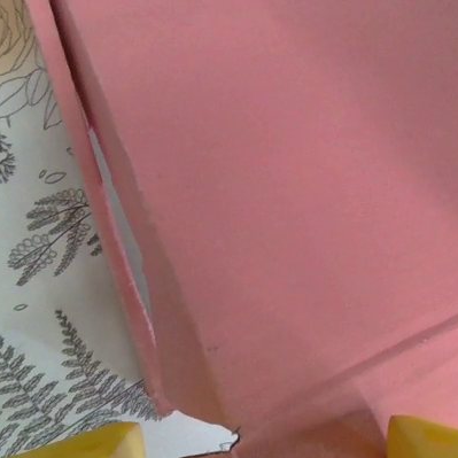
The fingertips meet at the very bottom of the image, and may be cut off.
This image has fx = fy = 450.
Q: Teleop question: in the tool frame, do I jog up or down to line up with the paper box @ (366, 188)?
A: Move the gripper up.
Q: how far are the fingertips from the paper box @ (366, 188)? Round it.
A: The paper box @ (366, 188) is 7 centimetres away.
